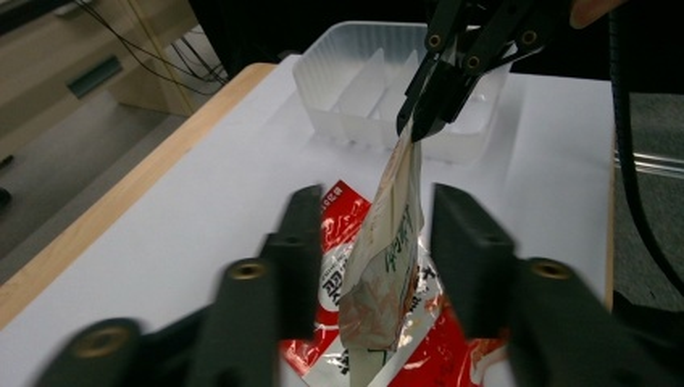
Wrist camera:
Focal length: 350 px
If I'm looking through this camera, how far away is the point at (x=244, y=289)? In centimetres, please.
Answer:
About 6.4 centimetres.
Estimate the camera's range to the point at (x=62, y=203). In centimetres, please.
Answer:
About 141.2 centimetres.
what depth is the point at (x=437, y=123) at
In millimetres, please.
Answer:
About 176 millimetres.
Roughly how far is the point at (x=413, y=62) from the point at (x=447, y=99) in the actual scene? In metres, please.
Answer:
About 0.322 metres.
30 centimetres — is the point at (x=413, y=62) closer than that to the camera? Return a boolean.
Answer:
False
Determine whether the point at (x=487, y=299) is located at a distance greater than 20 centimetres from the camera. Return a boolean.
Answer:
False
